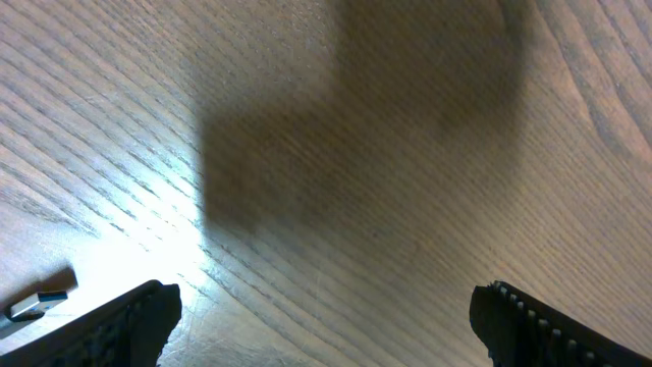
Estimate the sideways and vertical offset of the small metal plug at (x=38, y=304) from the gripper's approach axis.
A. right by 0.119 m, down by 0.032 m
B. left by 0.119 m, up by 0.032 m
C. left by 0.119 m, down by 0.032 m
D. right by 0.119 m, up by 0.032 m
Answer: C
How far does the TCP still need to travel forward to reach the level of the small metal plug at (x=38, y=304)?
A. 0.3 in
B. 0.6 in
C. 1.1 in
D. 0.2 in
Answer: C
